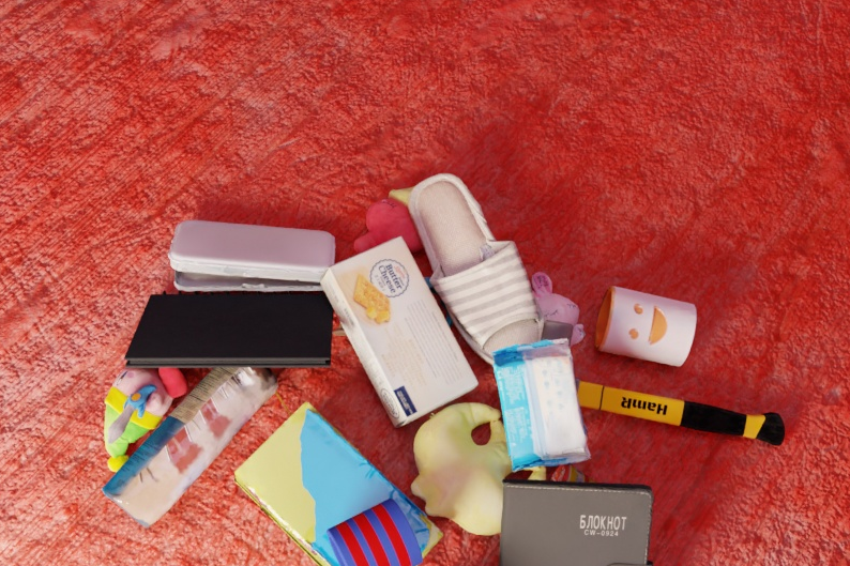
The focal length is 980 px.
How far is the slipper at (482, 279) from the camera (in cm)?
121.9
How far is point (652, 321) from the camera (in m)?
1.174
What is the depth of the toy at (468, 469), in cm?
114.6
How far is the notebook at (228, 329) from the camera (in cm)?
118.1
